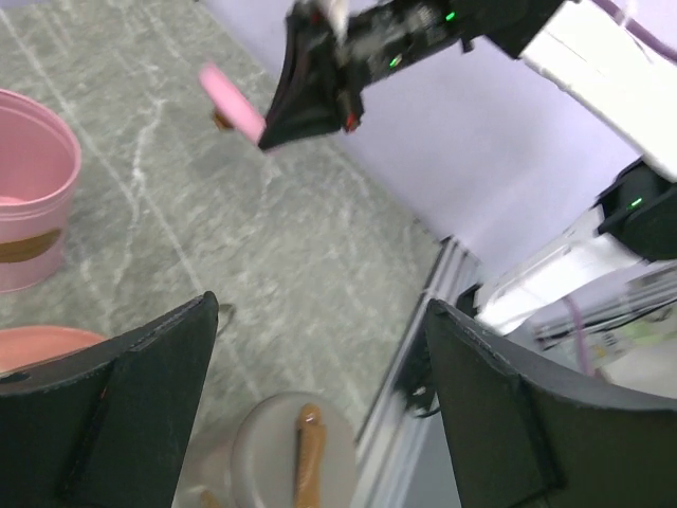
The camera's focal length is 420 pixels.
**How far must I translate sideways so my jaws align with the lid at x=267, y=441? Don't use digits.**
left: forty-five millimetres

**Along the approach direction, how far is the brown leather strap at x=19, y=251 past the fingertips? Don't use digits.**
one hundred thirty-three millimetres

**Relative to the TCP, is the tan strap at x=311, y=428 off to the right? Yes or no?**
no

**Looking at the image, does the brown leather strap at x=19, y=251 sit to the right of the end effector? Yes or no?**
no

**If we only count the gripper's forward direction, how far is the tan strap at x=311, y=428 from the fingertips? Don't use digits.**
seventeen millimetres

